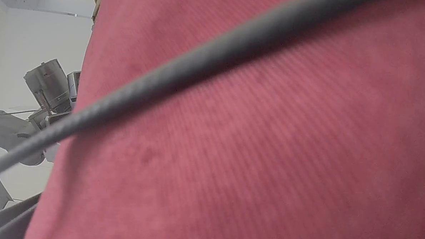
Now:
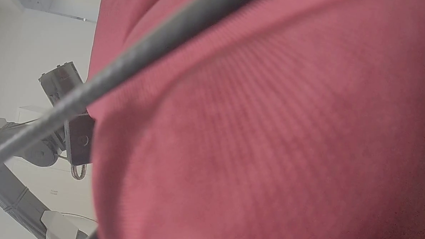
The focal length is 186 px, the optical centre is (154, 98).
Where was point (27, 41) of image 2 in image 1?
[14, 41]
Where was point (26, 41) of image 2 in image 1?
[12, 41]
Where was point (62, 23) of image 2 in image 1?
[48, 20]
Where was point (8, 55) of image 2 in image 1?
out of view
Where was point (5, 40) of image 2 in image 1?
out of view
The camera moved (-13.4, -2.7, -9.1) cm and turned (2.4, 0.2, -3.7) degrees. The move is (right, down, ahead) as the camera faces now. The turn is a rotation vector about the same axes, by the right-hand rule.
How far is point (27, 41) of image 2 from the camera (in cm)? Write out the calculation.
Same point in image 1: (14, 41)
Lens distortion: too large to triangulate
Depth by eye ~ 271.1 cm
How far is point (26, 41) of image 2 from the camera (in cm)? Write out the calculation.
Same point in image 1: (12, 41)
Lens distortion: too large to triangulate
Depth by eye ~ 270.2 cm
